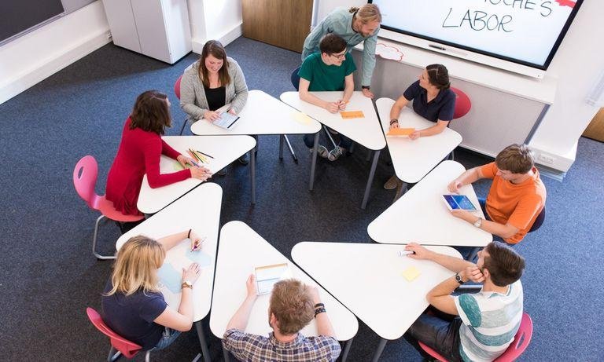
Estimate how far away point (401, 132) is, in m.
3.086
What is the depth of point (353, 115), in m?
3.266
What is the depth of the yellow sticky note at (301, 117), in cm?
318.3
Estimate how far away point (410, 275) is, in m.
2.193
